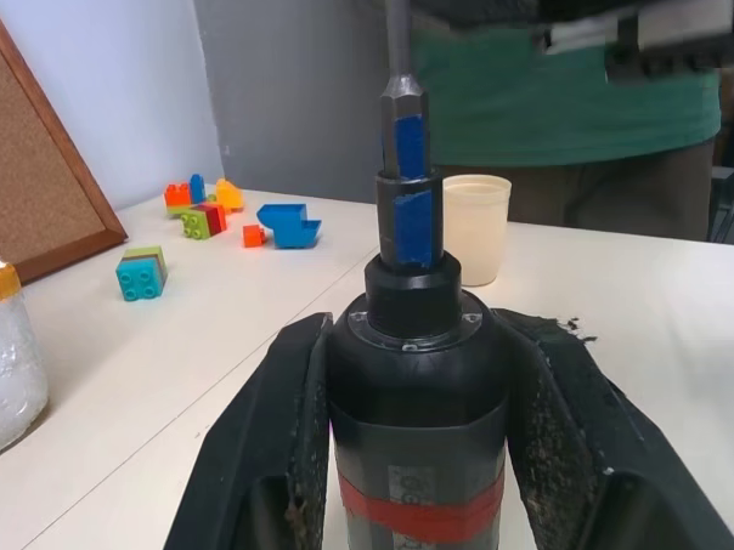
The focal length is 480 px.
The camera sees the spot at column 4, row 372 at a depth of 256 mm.
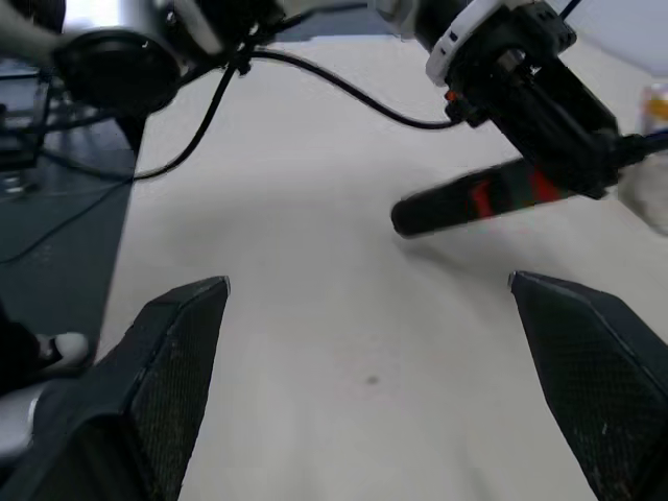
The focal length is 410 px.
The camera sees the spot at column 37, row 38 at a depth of 212 mm.
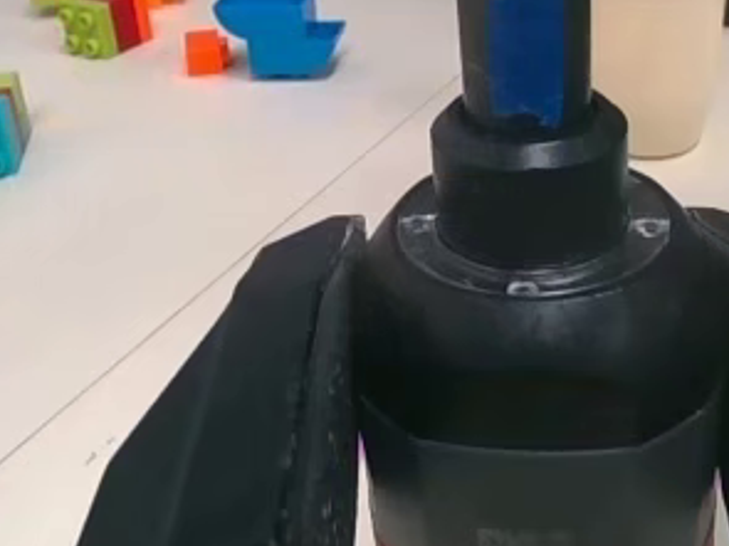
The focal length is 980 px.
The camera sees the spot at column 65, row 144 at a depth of 471 mm.
